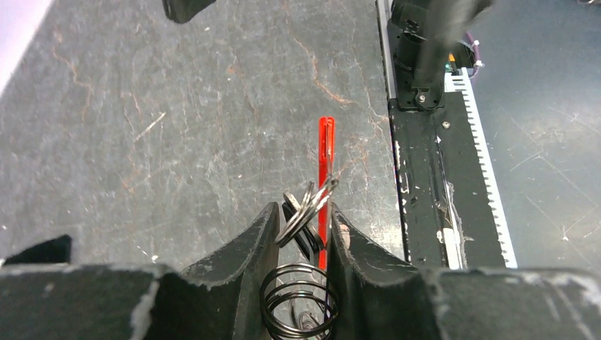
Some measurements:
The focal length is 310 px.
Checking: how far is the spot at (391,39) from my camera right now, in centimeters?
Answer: 53.5 cm
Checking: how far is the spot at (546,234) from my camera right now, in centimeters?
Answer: 37.6 cm
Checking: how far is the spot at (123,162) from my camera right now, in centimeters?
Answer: 48.0 cm
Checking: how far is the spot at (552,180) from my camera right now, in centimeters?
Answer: 40.4 cm
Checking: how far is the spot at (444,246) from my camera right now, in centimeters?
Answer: 38.3 cm
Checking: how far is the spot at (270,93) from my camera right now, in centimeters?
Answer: 51.2 cm
